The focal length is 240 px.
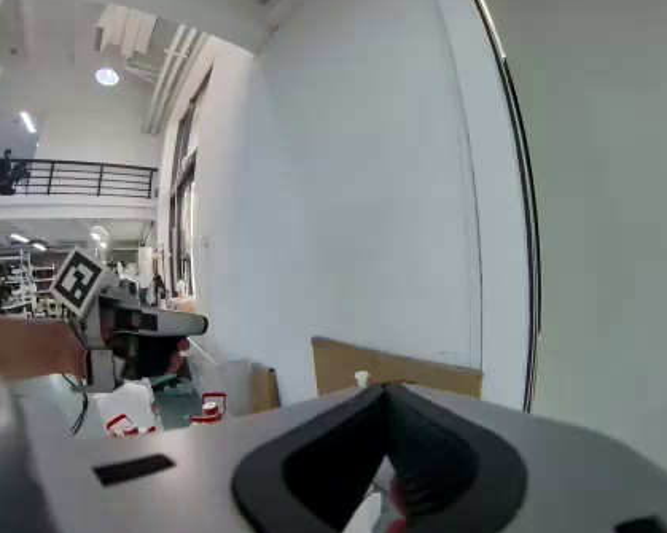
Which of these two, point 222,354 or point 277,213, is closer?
point 277,213

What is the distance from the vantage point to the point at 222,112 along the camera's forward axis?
72.80 inches

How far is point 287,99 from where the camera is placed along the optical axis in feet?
3.53

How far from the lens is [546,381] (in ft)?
1.62

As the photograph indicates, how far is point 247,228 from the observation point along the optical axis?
131.7cm

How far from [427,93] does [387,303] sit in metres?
0.62

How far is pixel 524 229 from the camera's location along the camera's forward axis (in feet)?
1.27

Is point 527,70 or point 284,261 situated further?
point 284,261

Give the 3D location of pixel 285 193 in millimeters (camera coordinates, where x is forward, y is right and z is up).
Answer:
(1040, -213, 317)

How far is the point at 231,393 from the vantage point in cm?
120.7

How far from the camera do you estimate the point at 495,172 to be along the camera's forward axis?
1.370 feet

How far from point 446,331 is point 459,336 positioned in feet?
0.11

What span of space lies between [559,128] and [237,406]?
5.975 feet

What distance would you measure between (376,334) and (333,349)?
0.18 m

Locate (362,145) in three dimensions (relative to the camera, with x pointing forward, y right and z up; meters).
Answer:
(0.727, 0.082, 0.392)

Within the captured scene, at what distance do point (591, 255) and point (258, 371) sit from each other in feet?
4.78

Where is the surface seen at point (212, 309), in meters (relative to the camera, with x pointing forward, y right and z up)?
(1.818, -0.943, -0.326)

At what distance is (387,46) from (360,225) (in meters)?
0.64

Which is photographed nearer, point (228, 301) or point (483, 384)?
point (483, 384)

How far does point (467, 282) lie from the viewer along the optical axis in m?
0.50

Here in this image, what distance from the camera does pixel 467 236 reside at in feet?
1.63

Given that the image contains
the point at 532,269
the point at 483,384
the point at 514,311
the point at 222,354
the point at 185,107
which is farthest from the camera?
the point at 185,107

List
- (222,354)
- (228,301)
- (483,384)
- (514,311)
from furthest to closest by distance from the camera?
1. (222,354)
2. (228,301)
3. (483,384)
4. (514,311)
